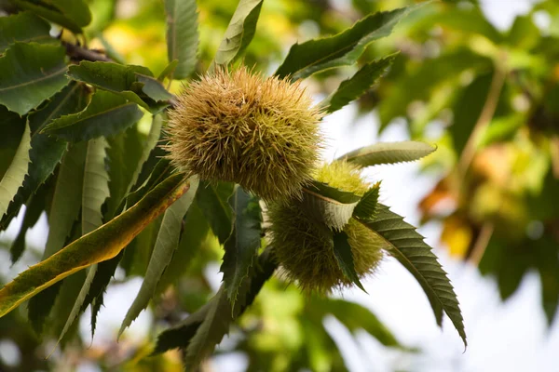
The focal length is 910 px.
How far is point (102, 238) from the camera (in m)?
0.408
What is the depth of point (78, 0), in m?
0.534
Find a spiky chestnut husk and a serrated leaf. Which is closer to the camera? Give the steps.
Spiky chestnut husk: pixel (247, 132), depth: about 43.6 cm
Serrated leaf: pixel (91, 212), depth: about 48.5 cm
Compare the depths: 43.6 < 48.5
Closer: spiky chestnut husk
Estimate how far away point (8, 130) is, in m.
0.478
